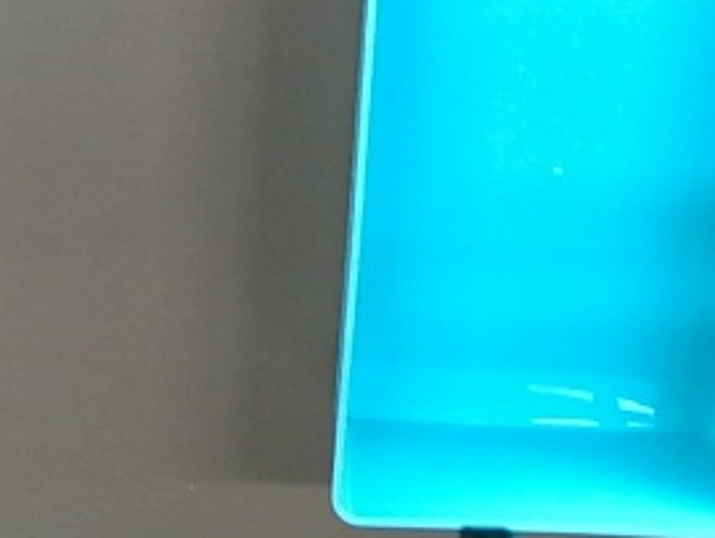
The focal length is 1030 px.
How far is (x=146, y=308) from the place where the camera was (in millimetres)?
579

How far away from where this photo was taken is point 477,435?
59.9 cm

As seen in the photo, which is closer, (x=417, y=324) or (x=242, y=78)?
(x=242, y=78)

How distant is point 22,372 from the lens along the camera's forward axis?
58.2cm

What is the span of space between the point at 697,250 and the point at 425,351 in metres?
0.162

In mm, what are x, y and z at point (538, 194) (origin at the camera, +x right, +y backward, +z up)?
(99, -581, 42)

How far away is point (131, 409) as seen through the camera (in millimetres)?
594

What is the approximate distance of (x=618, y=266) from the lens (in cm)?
59.6

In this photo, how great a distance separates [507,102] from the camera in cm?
56.5

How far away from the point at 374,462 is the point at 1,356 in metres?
0.220

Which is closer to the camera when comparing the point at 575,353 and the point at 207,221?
the point at 207,221

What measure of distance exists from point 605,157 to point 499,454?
17.2cm

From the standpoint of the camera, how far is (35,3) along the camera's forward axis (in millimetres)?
527

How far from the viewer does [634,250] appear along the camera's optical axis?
1.952 feet

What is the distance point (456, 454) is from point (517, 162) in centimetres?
16.1

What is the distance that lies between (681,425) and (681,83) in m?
0.197

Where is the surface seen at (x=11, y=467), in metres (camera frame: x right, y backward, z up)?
(-0.204, -0.597, -0.117)

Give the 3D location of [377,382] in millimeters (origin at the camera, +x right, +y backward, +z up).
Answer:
(10, -602, -64)

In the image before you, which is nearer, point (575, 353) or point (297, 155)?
point (297, 155)

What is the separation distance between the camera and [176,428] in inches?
23.63

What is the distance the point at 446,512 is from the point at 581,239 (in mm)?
176
